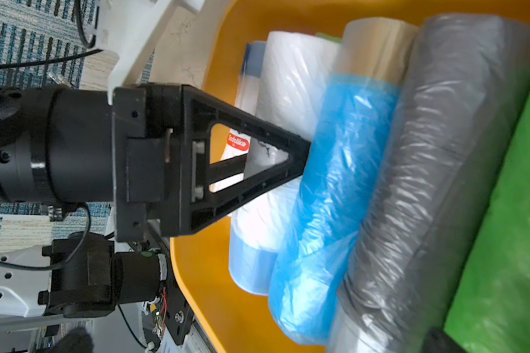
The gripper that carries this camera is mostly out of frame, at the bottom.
To aim the arm at the blue roll at x=337, y=189, jog it 3.9 cm to the right and 0.0 cm up.
In the pointing direction, the distance still to close between the jaws and the blue roll at x=337, y=189 is 7.7 cm.
